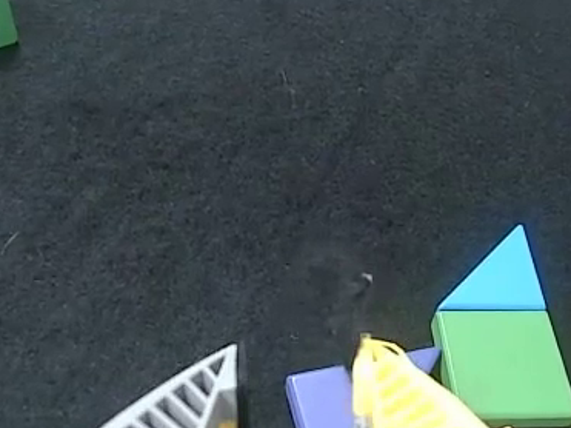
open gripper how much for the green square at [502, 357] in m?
0.035 m

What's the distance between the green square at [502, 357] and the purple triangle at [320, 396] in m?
0.054 m

